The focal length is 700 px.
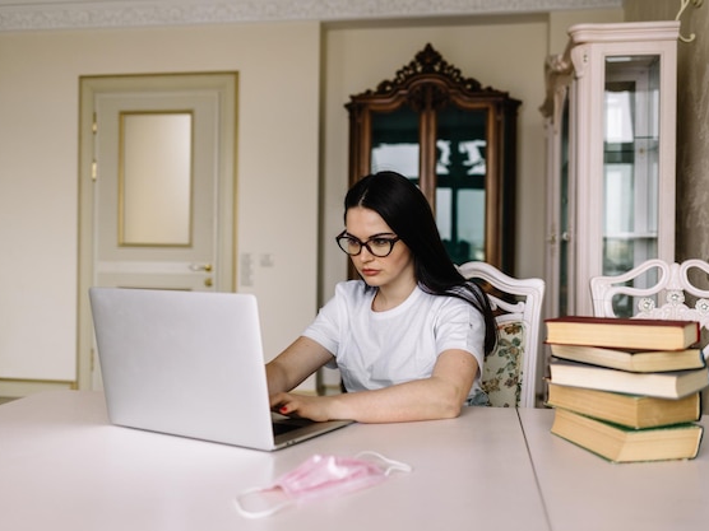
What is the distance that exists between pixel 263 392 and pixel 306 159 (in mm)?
3437

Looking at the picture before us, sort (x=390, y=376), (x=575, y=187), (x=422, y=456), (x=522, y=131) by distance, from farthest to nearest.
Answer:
(x=522, y=131) > (x=575, y=187) > (x=390, y=376) > (x=422, y=456)

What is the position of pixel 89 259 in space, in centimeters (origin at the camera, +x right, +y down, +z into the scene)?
(-172, -4, 458)

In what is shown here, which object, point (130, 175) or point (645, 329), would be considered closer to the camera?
point (645, 329)

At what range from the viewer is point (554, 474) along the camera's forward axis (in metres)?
0.94

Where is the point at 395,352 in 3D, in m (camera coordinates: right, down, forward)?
(0.09, 0.20, 1.60)

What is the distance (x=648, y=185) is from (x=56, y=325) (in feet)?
12.1

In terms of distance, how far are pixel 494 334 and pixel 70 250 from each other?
145 inches

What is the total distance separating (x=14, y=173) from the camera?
15.2 feet

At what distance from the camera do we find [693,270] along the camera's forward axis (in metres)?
2.62

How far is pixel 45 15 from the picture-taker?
453cm

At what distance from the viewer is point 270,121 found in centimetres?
436

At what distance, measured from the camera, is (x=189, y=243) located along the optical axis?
14.7 ft

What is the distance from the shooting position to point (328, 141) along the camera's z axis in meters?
4.51

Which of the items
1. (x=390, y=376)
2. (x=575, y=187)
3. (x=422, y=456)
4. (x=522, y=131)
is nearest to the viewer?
(x=422, y=456)

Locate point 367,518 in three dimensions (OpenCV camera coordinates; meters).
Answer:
(0.01, 0.27, 0.76)

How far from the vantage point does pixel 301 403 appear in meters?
1.22

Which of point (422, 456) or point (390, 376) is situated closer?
point (422, 456)

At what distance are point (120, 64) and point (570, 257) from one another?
123 inches

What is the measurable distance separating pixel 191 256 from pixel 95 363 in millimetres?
961

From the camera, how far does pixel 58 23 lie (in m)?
4.53

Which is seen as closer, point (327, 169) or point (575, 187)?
point (575, 187)

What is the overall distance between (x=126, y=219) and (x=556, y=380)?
12.8ft
